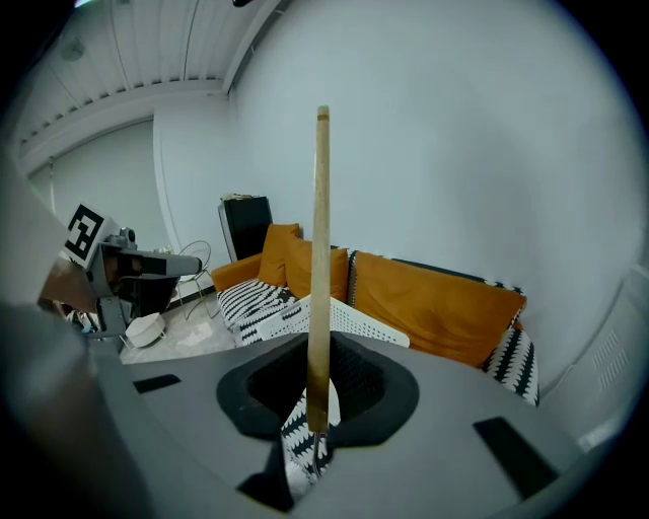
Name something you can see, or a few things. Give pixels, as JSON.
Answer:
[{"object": "hanger", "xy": [321, 244]}]

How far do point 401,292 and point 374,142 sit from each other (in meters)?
0.52

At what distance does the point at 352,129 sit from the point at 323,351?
70.7 centimetres

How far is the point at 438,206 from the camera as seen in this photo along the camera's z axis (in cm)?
39.4

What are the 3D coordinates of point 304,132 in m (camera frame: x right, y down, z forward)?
(-0.107, -0.658, 0.672)

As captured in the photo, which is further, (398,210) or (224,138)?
(224,138)

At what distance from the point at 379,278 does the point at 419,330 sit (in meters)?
0.20

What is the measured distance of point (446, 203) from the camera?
1.221 feet

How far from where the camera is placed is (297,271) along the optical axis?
29.85 inches

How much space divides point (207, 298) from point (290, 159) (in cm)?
176.6

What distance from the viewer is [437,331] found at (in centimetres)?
31.0

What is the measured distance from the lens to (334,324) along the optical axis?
0.52 m

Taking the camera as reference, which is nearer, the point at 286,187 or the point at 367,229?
the point at 367,229

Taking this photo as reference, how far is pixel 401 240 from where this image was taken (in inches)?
20.89

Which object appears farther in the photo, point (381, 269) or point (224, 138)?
point (224, 138)

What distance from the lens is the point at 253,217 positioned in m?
1.20

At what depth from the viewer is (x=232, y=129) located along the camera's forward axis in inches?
53.59

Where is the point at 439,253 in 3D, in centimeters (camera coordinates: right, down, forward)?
(37.8, -1.1, 43.8)
